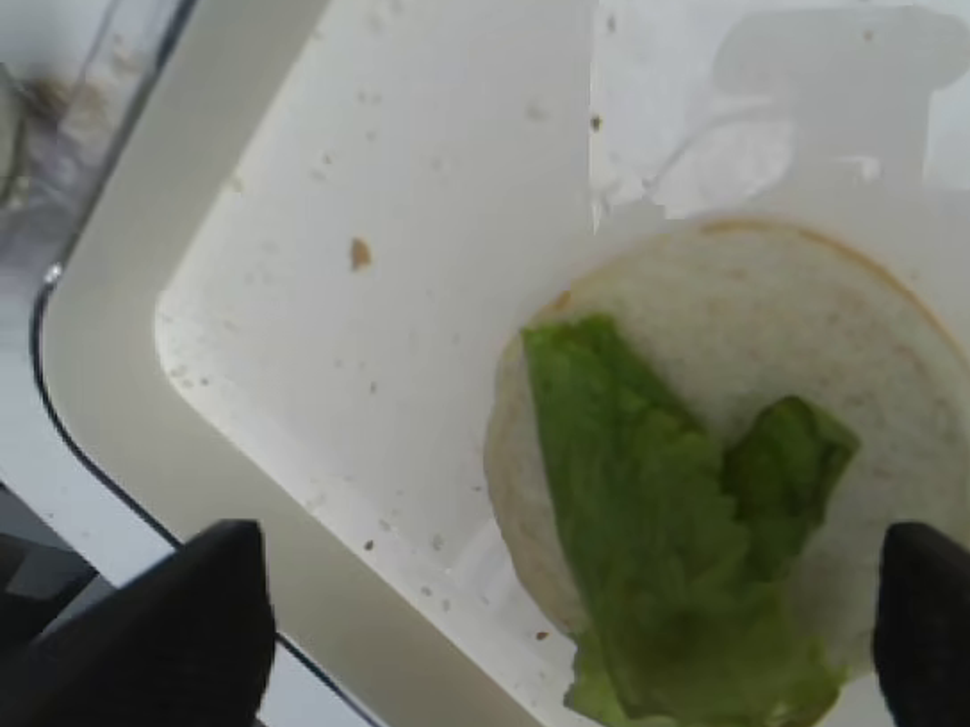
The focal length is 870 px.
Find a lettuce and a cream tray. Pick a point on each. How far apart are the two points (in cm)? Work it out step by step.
Lettuce: at (660, 539), depth ≈ 13.8 cm
Cream tray: at (357, 392), depth ≈ 19.4 cm
Offset in the image plane ≈ 6.5 cm
Depth offset = 19.4 - 13.8 = 5.6 cm
Straight-line distance = √(offset in the image plane² + depth offset²) = √(6.5² + 5.6²) = 8.6 cm
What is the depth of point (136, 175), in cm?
17.0
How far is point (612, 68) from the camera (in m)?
0.157
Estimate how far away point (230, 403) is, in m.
0.205
